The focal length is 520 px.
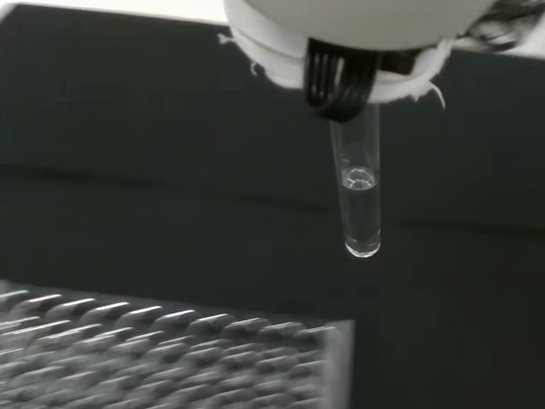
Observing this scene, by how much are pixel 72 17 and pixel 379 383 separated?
63.9cm

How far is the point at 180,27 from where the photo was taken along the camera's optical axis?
2.441 ft

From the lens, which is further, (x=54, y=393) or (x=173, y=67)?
(x=173, y=67)

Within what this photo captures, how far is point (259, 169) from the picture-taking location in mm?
560

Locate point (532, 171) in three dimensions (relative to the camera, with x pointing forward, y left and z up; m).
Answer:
(0.585, -0.287, 0.038)

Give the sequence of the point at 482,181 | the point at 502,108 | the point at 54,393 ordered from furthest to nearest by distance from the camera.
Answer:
the point at 502,108 → the point at 482,181 → the point at 54,393

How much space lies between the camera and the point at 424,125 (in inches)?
24.81

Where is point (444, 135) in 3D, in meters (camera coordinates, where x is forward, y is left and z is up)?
(0.620, -0.200, 0.082)

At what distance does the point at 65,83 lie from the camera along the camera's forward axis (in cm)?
63.6

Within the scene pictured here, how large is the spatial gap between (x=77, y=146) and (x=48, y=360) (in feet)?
0.820

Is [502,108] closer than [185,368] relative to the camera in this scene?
No

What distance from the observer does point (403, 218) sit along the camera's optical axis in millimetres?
526

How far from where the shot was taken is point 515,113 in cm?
65.8

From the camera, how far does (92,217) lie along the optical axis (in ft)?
1.628

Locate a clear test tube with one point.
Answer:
(359, 192)

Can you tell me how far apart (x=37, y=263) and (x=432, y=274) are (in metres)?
0.352

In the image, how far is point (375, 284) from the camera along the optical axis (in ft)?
1.537

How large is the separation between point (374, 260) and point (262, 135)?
204 mm
